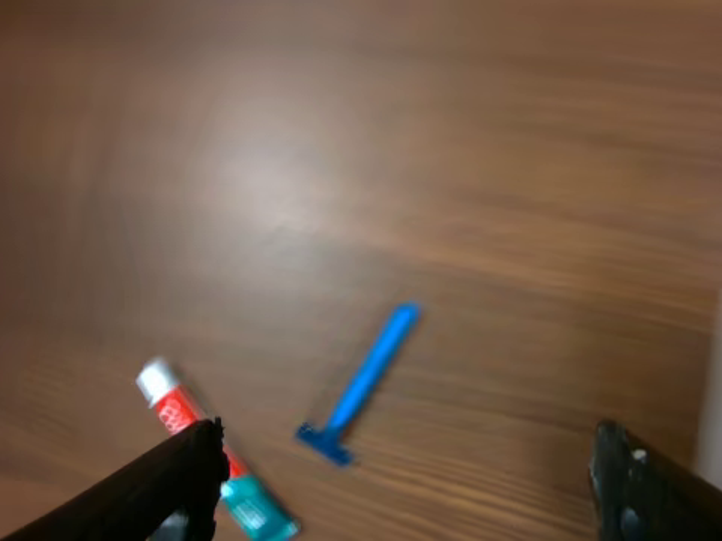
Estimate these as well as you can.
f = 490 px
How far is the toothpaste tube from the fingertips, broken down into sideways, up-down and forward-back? 10.4cm to the left / 19.3cm down / 14.9cm forward
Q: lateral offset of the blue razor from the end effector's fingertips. 5.6cm to the left
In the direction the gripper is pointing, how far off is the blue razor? 16.3cm
